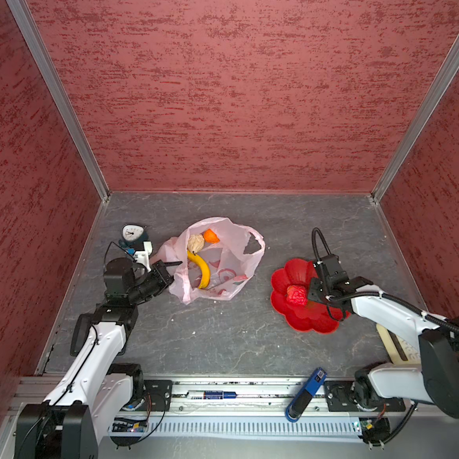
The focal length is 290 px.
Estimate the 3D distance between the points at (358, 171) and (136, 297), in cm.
98.9
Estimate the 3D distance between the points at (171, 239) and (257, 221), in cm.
38.5
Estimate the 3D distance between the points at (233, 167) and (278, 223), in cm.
29.1
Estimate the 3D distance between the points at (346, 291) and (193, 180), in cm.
78.9
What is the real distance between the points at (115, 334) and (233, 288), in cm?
37.5
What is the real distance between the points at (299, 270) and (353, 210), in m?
0.404
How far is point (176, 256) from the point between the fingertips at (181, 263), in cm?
2.8
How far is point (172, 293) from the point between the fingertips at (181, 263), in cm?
9.5
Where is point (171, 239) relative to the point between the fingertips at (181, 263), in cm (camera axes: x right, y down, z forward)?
-5.0, -6.2, 9.9
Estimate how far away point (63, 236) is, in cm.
97.0
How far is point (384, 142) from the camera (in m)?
1.083
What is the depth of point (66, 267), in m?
0.995
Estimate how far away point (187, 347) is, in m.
0.841
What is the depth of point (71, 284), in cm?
101.9
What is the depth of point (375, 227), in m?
1.138
